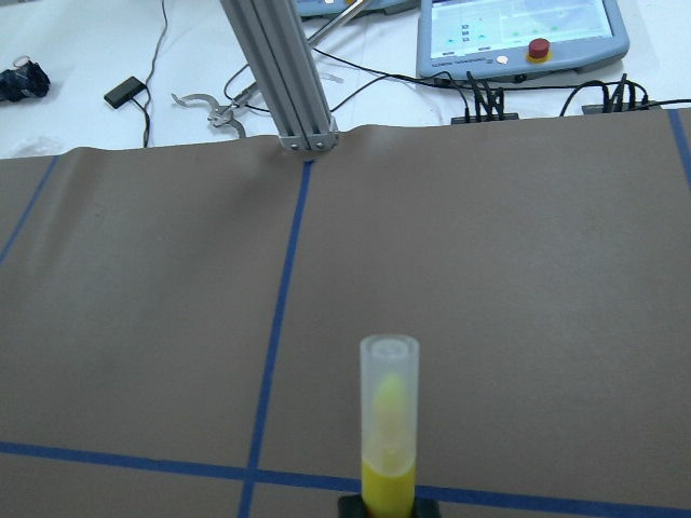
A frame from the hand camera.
- the surface at (305, 92) camera range: 545 mm.
- the surface at (563, 493)-to-surface at (672, 301) depth gap: 58 mm.
- depth of the surface at (339, 249): 529 mm.
- the surface at (273, 355) depth value: 480 mm.
- the surface at (120, 183) to the surface at (339, 249) dist: 341 mm.
